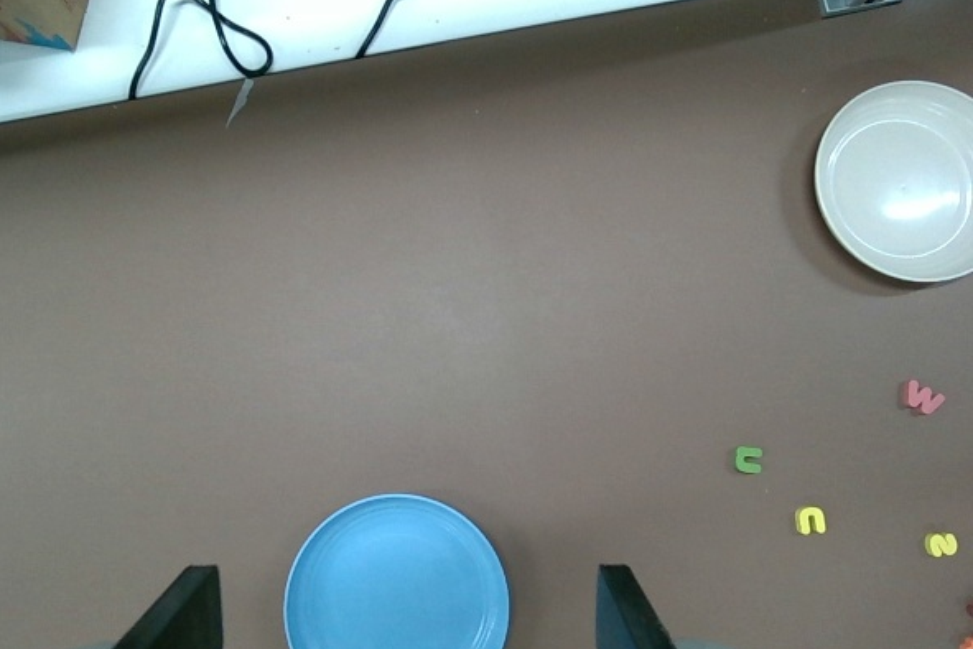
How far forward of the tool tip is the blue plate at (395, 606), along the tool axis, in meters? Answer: Looks like 0.392 m.
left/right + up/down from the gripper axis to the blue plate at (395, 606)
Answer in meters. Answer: Go 0.040 m left and 0.217 m down.
